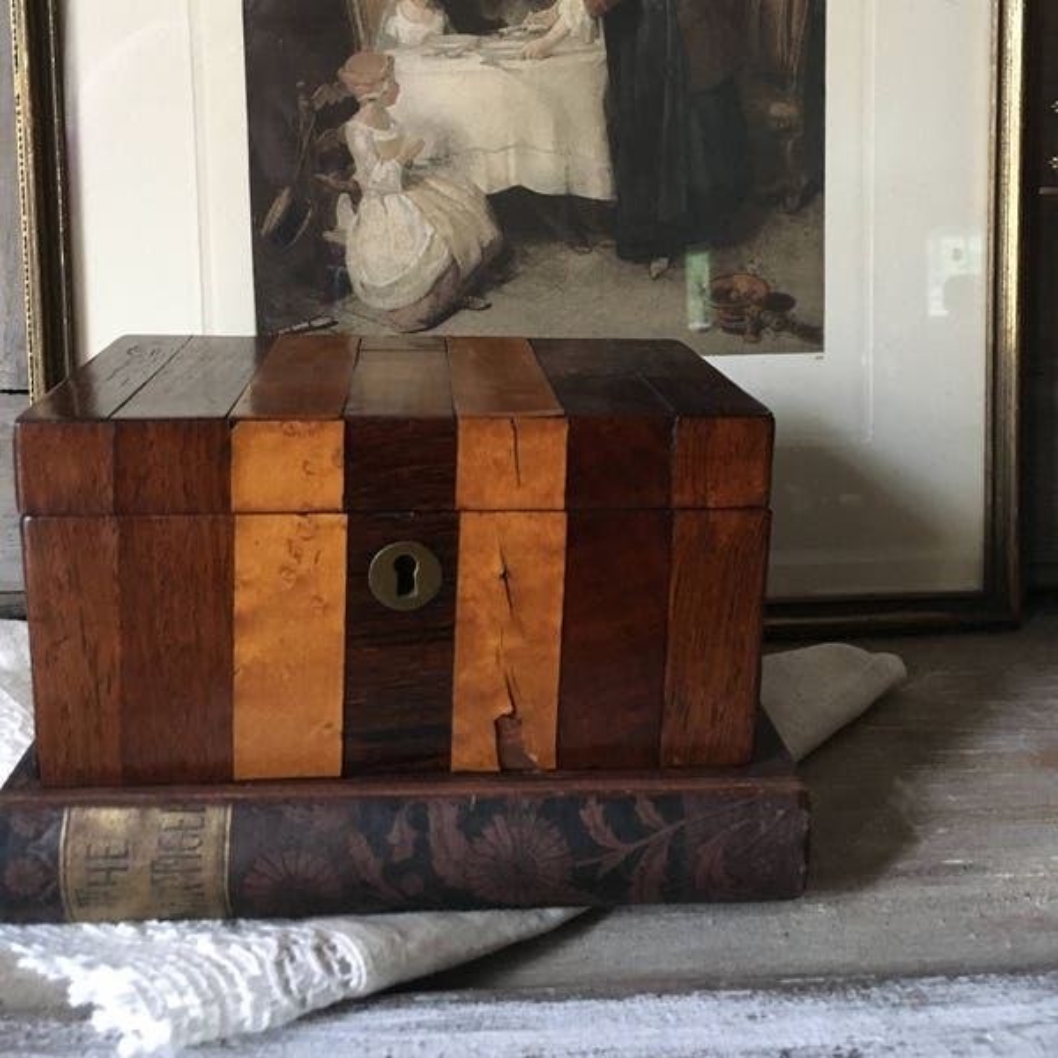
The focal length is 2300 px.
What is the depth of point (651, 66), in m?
0.770
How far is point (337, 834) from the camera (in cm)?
56.6
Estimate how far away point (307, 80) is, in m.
0.764
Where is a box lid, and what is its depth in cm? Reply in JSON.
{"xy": [392, 425], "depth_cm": 56.0}
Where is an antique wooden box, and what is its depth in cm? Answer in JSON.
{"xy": [392, 558], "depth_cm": 56.7}
